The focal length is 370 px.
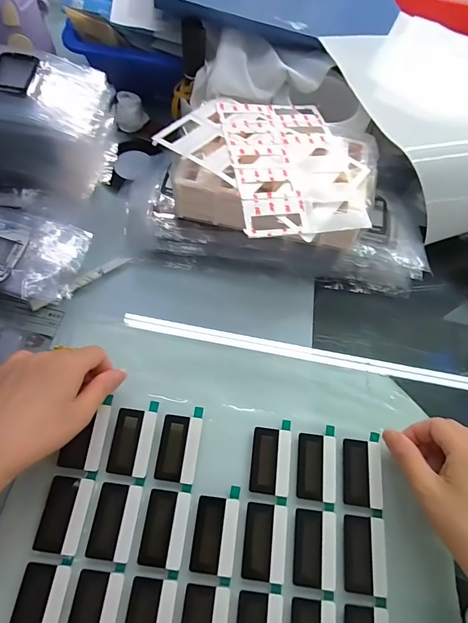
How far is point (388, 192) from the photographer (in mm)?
430

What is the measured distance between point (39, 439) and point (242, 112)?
35.2 cm

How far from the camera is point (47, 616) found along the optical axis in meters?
0.273

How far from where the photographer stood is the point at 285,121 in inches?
15.00

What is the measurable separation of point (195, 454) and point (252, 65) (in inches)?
15.44

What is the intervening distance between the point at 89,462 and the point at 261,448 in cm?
14.9

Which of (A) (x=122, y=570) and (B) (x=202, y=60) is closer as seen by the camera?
(A) (x=122, y=570)

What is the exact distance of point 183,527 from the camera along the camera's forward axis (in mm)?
303

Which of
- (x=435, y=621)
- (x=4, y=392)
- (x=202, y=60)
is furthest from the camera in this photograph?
(x=202, y=60)

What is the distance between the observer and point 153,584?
0.937ft

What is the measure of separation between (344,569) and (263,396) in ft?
0.494

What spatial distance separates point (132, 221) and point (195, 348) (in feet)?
0.511

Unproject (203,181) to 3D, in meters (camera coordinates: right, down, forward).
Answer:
(-0.028, -0.119, 0.340)

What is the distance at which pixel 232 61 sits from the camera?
15.10 inches

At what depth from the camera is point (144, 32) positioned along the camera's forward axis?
0.424m

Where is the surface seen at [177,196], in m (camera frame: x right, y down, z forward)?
(-0.053, -0.109, 0.354)

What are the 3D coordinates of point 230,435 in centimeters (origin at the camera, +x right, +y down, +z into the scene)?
(-0.3, 11.1, 33.5)

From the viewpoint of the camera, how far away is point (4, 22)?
40.8cm

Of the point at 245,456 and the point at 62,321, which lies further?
the point at 62,321

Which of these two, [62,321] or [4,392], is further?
[62,321]

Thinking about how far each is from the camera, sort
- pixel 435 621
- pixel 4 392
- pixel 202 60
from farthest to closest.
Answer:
pixel 202 60 > pixel 435 621 > pixel 4 392

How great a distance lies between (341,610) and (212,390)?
199mm

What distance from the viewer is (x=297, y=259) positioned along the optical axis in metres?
0.408
